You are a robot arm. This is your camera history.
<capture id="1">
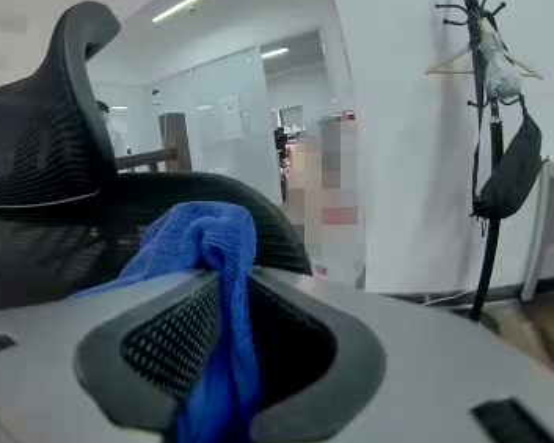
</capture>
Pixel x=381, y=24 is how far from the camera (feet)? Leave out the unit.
2.8
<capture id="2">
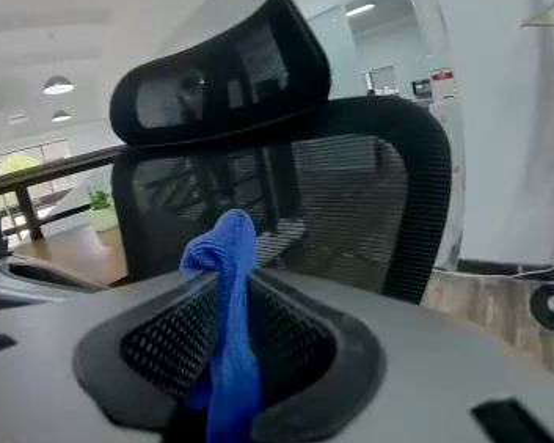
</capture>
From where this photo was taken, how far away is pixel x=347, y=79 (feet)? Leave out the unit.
9.5
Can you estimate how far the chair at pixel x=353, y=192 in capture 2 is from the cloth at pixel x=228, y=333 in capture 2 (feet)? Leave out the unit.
0.6
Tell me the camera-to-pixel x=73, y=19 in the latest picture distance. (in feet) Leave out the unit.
7.1
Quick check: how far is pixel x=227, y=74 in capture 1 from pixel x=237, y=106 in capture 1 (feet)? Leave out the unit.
1.7
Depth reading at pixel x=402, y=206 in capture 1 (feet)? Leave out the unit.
3.9
